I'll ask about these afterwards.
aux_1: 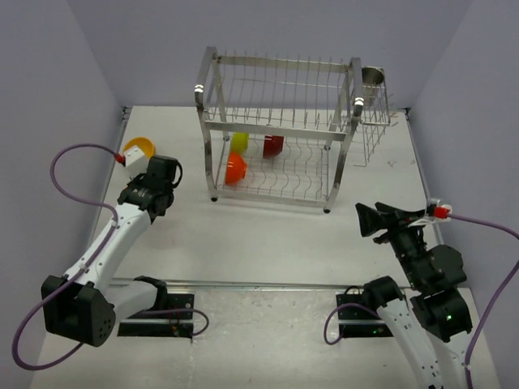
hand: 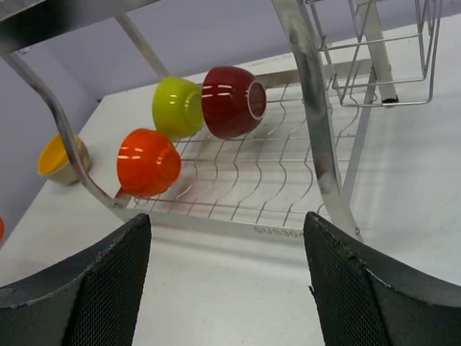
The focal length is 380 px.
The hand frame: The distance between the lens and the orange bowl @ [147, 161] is 55.3 centimetres.
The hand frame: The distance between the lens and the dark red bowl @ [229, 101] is 52.6 centimetres.
